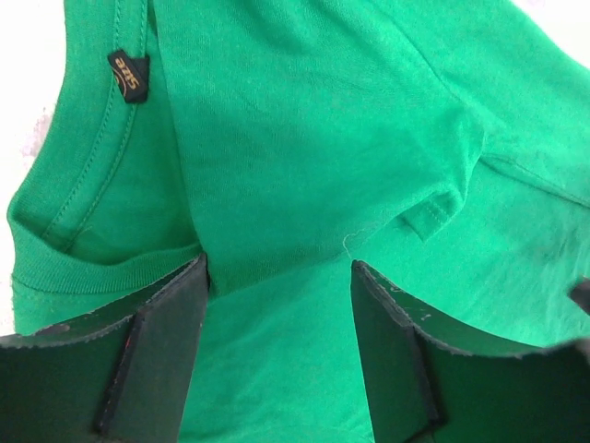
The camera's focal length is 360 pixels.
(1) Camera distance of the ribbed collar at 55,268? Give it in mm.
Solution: About 131 mm from the camera.
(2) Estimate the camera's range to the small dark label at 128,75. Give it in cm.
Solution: Roughly 13.2 cm.
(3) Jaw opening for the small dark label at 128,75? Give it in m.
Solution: 0.012 m, roughly.
